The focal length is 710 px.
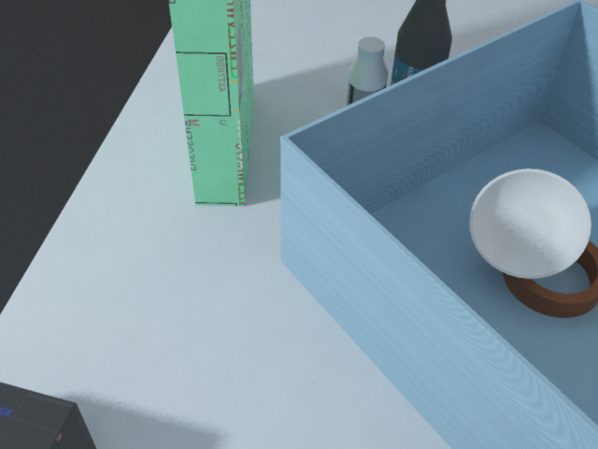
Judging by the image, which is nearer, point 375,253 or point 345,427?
point 375,253

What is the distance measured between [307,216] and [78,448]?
0.270 metres

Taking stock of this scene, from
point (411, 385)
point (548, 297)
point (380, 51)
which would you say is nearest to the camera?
point (411, 385)

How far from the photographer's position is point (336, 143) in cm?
66.1

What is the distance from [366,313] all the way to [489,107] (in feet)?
1.019

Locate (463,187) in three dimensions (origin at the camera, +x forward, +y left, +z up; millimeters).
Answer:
(812, -189, 42)

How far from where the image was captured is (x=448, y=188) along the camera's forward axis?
2.659 feet

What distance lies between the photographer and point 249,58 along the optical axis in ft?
2.721

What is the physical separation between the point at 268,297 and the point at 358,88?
0.903ft

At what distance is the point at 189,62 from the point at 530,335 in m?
0.411

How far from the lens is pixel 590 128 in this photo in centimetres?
83.5

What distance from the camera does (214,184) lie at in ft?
2.510

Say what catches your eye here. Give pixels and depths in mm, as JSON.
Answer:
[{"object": "bowl", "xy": [530, 224], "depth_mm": 717}]

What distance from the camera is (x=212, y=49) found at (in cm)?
63.8

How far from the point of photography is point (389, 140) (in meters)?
0.713

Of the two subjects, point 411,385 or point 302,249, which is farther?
point 302,249

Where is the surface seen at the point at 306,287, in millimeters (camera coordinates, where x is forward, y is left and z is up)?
(713, -7, -63)

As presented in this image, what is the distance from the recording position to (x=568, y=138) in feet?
2.848
